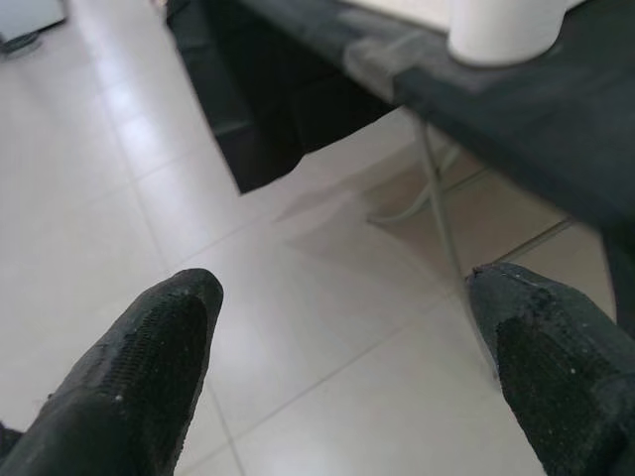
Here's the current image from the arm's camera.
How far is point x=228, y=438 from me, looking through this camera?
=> Depth: 0.861 metres.
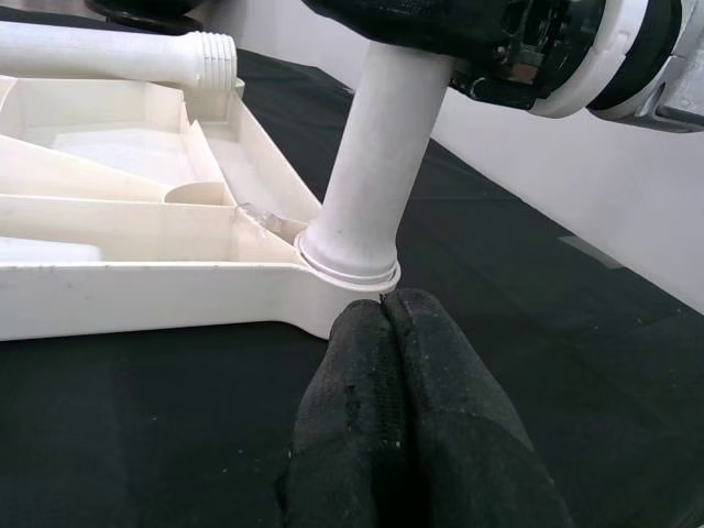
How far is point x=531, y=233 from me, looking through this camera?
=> Depth: 0.446 metres.
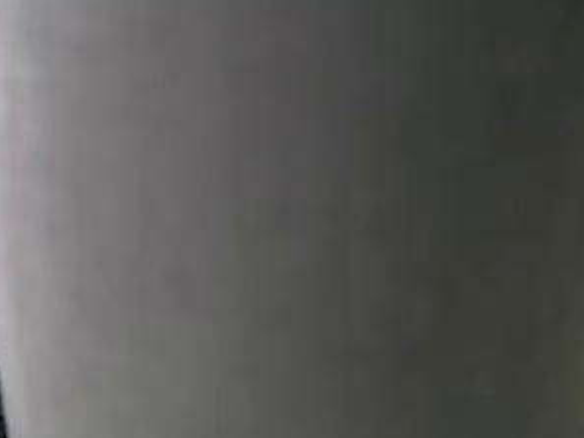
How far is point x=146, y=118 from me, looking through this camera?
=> Depth: 0.049 metres.
